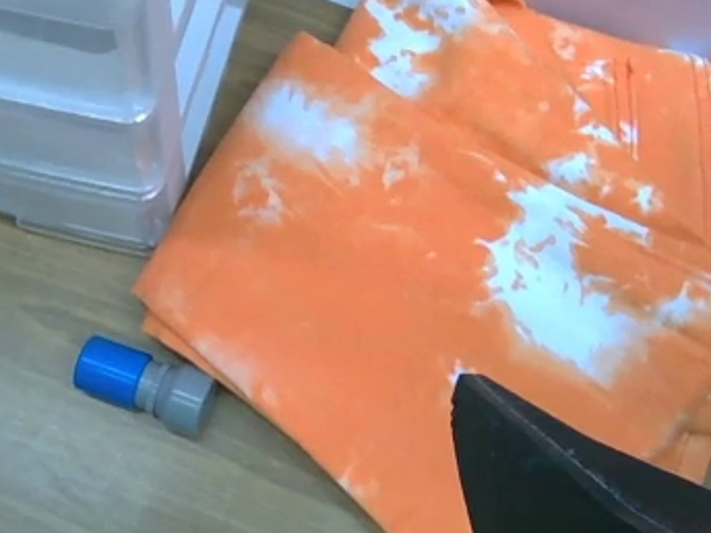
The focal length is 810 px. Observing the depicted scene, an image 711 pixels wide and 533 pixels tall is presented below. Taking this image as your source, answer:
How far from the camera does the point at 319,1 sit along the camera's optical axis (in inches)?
18.88

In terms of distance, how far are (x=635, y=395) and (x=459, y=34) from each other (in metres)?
0.199

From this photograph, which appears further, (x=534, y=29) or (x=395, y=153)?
(x=534, y=29)

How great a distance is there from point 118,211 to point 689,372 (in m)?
0.273

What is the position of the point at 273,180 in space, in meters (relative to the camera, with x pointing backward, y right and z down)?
(-0.399, -0.041, -0.042)

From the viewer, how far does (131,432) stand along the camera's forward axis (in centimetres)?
38.5

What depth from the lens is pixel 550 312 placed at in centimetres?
40.5

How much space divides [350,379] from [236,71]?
0.190 m

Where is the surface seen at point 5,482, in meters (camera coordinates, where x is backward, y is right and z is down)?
(-0.368, -0.168, 0.104)

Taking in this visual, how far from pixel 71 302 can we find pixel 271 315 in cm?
10.8

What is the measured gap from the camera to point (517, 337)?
1.324 feet

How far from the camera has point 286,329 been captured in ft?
1.238

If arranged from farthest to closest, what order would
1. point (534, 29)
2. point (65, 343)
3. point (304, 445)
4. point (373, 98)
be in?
point (534, 29) > point (373, 98) > point (65, 343) > point (304, 445)

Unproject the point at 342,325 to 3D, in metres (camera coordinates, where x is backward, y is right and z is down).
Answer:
(-0.387, -0.007, 0.028)

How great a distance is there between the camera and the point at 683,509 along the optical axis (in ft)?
0.289

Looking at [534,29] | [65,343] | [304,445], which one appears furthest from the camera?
[534,29]

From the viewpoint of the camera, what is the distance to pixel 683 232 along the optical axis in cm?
40.8

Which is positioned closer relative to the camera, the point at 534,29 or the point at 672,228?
the point at 672,228

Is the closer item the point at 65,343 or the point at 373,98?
the point at 65,343

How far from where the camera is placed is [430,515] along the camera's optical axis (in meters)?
0.372

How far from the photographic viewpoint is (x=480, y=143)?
42.2cm

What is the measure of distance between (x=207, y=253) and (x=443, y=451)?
144mm

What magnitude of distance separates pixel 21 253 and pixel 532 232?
258 mm
